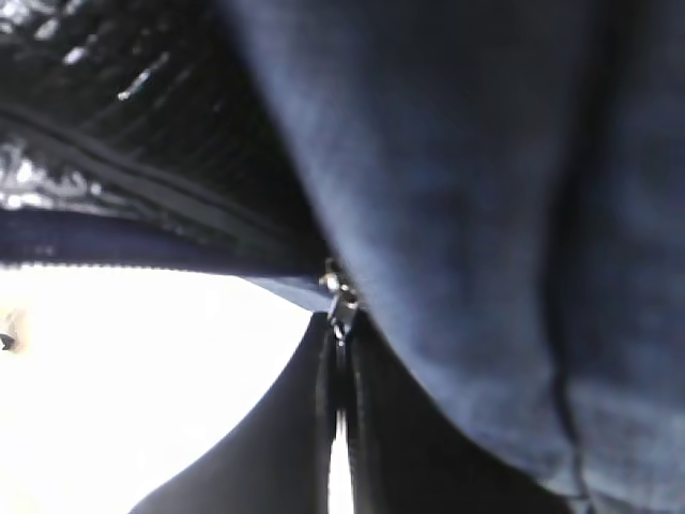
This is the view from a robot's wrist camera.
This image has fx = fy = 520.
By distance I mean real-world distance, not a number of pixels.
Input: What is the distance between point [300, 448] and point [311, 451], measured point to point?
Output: About 0.002 m
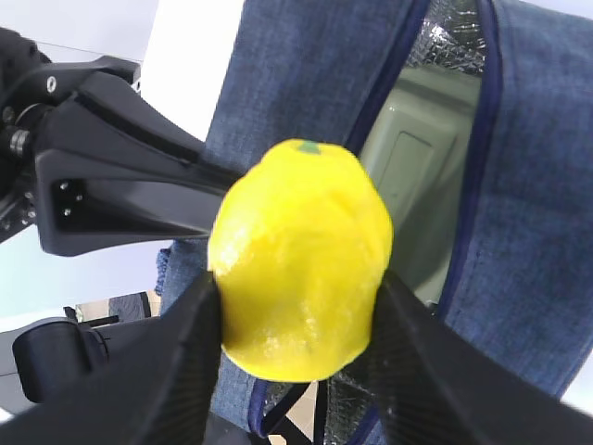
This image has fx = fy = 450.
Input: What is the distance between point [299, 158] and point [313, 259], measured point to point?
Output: About 0.026 m
